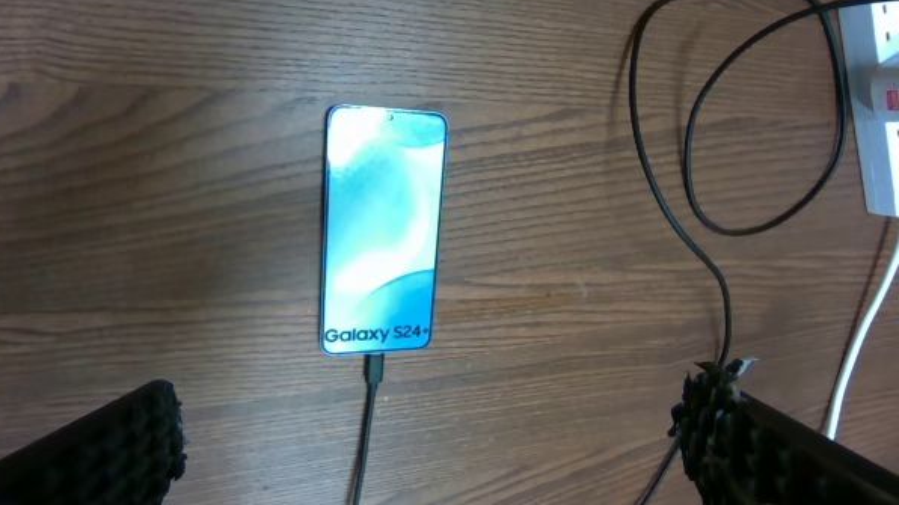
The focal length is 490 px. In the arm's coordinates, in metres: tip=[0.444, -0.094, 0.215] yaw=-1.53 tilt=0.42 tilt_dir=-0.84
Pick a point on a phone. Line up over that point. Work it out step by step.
Phone: pixel (383, 142)
Going straight down, the gripper lands at: (298, 222)
Gap right in the image ≈ 0.051 m
Gap up in the image ≈ 0.048 m
Image right, in the arm's axes = (cos(yaw), sin(yaw)) = (cos(-1.53), sin(-1.53)) = (0.041, -0.999)
Image up, in the arm's axes = (-sin(yaw), cos(yaw)) = (0.999, 0.041)
Move = gap right × image right + gap up × image up = 0.051 × (0.041, -0.999) + 0.048 × (0.999, 0.041) = (0.050, -0.049) m
Target = tip + move = (0.444, -0.094) + (0.050, -0.049) = (0.494, -0.143) m
Distance to move = √(0.050² + (-0.049)²) = 0.070 m
Lined up already (within 0.02 m)? 0.070 ≥ 0.02, so no
